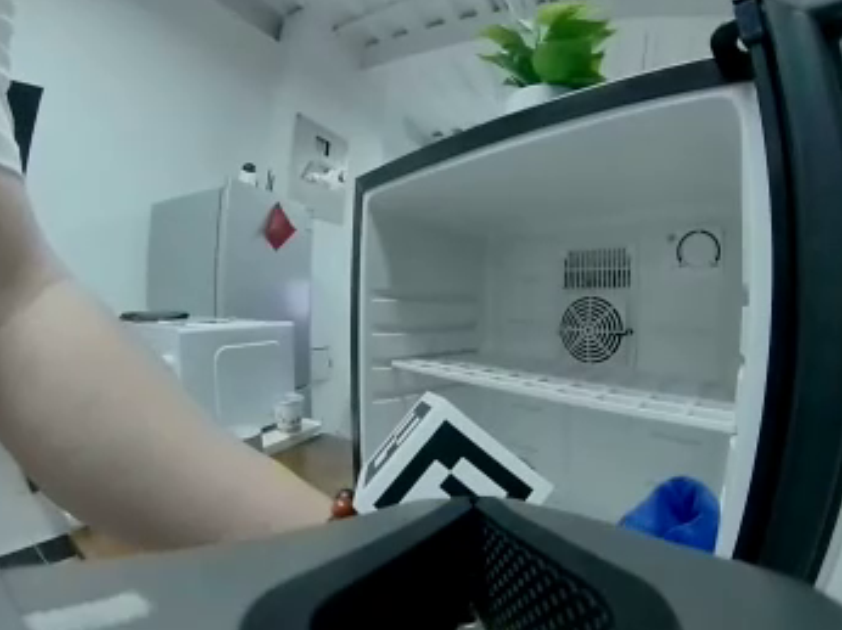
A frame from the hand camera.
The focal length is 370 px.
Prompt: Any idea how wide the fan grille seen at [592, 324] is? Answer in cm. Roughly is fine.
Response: 8 cm.

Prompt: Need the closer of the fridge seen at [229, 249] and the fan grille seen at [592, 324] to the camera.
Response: The fan grille.

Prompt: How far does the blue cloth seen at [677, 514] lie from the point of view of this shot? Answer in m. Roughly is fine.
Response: 0.20 m.

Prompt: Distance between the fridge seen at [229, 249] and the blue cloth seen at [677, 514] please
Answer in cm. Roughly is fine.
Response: 150 cm.

